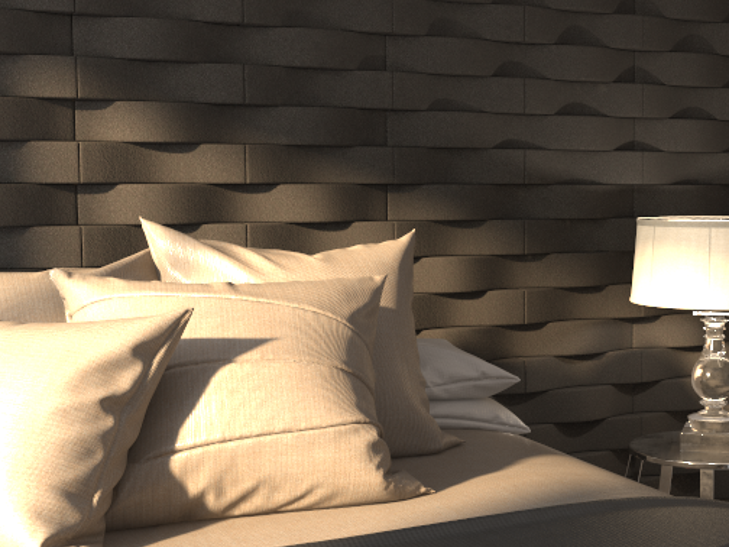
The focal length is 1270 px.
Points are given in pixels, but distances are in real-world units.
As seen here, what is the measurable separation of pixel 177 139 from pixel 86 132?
210mm

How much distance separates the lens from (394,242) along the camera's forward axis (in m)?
2.95

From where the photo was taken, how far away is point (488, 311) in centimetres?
358

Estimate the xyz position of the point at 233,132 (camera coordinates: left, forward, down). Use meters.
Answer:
(0.32, 3.30, -0.36)

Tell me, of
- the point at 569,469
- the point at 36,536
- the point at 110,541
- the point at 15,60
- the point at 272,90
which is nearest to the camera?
the point at 36,536

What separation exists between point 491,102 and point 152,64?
0.92 m

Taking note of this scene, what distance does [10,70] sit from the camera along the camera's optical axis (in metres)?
3.09

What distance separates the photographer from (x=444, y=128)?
11.4 feet

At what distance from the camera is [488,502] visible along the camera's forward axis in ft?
7.56

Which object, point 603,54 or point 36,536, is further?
point 603,54

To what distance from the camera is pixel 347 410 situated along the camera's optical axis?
230 cm

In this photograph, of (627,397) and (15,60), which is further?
(627,397)

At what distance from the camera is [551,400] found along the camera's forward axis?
3.67 metres

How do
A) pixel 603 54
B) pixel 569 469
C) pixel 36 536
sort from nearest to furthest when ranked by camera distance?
1. pixel 36 536
2. pixel 569 469
3. pixel 603 54

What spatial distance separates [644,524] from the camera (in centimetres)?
207

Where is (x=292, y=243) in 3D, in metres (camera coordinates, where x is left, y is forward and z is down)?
(0.18, 3.36, -0.08)

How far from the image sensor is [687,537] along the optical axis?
200 cm

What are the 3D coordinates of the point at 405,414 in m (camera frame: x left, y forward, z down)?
(-0.09, 2.67, 0.30)

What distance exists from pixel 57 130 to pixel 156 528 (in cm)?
126

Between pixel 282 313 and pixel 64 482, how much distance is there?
0.53m

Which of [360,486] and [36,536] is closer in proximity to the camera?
[36,536]

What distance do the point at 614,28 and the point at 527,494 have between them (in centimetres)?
178

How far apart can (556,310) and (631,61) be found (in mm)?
779
